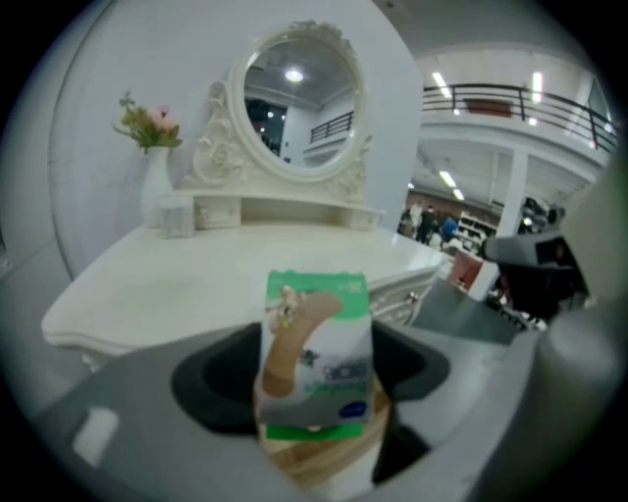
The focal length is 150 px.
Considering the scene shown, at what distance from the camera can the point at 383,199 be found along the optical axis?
0.79m

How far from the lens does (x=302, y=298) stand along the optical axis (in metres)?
0.09

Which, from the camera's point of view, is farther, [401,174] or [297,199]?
[401,174]

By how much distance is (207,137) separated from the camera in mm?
289

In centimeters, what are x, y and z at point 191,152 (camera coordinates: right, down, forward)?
(-33.4, -27.0, 28.7)

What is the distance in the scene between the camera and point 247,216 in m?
0.42

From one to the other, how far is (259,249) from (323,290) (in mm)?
204

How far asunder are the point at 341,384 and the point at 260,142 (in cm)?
52.2

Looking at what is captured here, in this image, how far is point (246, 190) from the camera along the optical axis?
40.5 cm

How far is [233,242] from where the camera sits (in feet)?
0.88

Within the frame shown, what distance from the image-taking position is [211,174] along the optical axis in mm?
335

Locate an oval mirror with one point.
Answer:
(293, 107)

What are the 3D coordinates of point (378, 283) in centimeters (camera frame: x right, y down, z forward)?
(10.4, 5.3, 22.9)

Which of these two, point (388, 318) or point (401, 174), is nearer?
point (388, 318)

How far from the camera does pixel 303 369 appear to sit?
0.224ft

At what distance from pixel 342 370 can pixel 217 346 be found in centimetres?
6.5

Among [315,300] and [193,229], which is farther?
[193,229]

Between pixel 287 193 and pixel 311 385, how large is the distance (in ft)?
1.62
